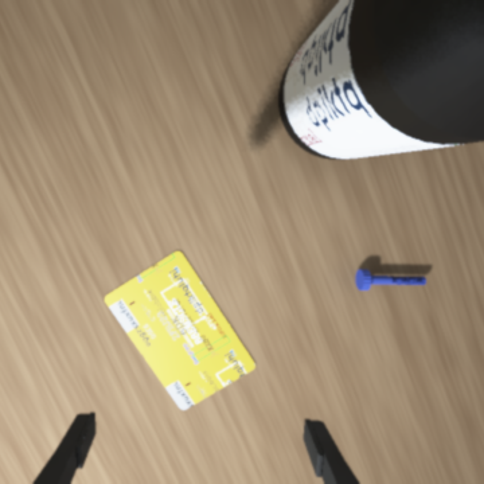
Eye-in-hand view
claw tip to the card seen at (180, 331) distance ... 0.105 meters
the bolt seen at (385, 280) in-plane end effector correction ... right by 0.103 meters / up by 0.021 meters
fingertip-to-bottle seen at (442, 71) distance ... 0.124 meters
the bolt seen at (385, 280) forward separation from the jaw tips along the tool axis ... 0.100 meters
lateral gap from the jaws to the spot at pixel (292, 378) ... right by 0.056 meters
